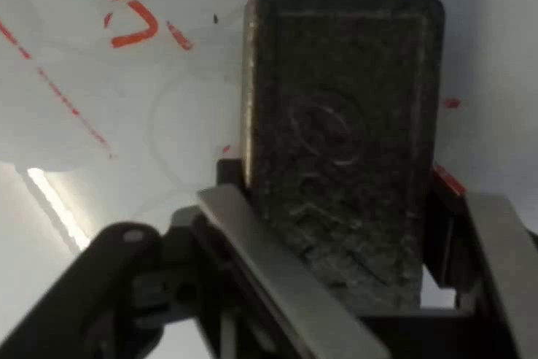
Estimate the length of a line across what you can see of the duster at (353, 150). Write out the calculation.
True size ≈ 5.0 cm
Endpoints: (241, 143), (432, 155)
Size in the image = √((432 − 241)² + (155 − 143)²) = 191 px
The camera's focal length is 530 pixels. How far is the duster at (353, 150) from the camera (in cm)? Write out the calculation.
Distance from the camera = focal length × true size / size in the image = 530 × 5.0 / 191 = 13.9 cm
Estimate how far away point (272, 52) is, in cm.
13.4
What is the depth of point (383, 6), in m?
0.134
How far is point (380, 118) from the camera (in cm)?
13.7
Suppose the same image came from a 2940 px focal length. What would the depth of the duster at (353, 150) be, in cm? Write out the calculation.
Distance from the camera = focal length × true size / size in the image = 2940 × 5.0 / 191 = 77.0 cm
